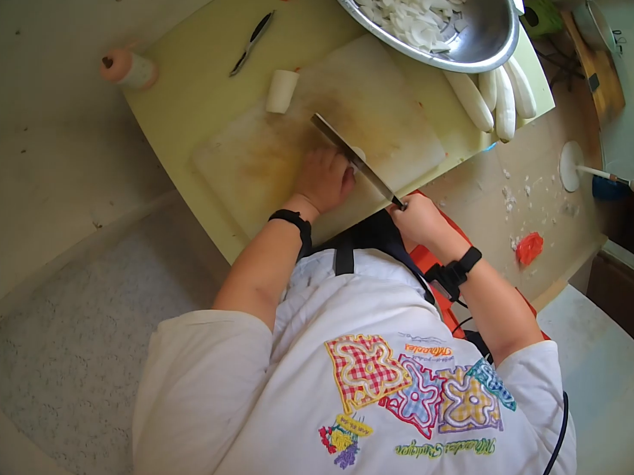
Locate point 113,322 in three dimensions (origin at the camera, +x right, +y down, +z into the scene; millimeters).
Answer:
(-491, 208, 470)

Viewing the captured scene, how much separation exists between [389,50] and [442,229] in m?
0.35

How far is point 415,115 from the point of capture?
45.6cm

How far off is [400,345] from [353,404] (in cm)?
9.2

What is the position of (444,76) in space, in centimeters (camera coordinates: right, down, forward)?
(26.9, -33.8, 42.7)

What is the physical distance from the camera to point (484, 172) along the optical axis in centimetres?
132.9

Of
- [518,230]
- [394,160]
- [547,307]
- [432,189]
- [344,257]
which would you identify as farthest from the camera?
[547,307]

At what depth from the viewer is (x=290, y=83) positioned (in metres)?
0.42

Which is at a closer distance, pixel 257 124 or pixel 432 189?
pixel 257 124

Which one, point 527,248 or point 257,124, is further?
point 527,248

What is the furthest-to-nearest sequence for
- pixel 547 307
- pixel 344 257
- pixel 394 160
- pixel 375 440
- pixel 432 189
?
pixel 547 307
pixel 432 189
pixel 394 160
pixel 344 257
pixel 375 440

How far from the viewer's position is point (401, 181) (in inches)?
20.09

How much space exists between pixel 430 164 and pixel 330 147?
0.748ft

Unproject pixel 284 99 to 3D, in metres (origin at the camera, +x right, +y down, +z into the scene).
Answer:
(-0.060, -0.253, 0.433)

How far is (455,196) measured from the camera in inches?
52.75

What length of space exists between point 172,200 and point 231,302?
30.07 inches

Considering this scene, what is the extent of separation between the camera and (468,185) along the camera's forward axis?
134.3cm

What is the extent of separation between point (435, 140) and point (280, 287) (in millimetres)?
416

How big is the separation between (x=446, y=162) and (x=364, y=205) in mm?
212

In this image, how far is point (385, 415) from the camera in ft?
0.54

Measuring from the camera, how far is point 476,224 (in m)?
1.44

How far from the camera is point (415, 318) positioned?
0.31 m
